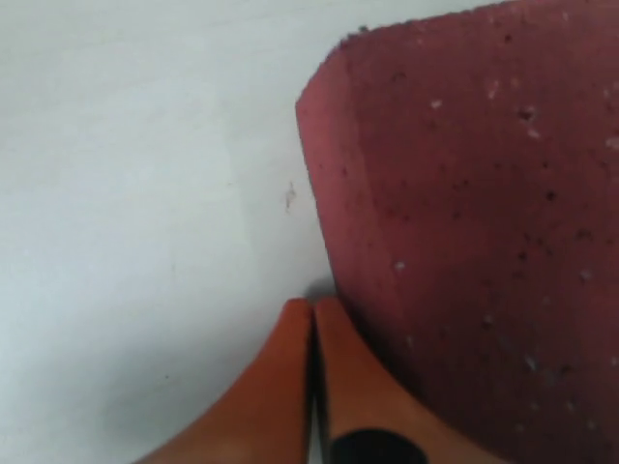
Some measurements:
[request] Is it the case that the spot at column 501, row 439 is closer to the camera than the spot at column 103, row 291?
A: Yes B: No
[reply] A: Yes
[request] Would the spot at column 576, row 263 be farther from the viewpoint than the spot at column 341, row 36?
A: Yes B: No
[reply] B: No
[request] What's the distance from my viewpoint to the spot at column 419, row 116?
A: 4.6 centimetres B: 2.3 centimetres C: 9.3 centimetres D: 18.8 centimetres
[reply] C: 9.3 centimetres
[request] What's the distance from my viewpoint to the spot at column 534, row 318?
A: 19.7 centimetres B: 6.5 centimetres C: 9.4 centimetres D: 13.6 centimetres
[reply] C: 9.4 centimetres
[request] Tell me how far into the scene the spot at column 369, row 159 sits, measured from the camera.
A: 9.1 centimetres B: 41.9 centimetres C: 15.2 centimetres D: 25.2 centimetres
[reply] A: 9.1 centimetres
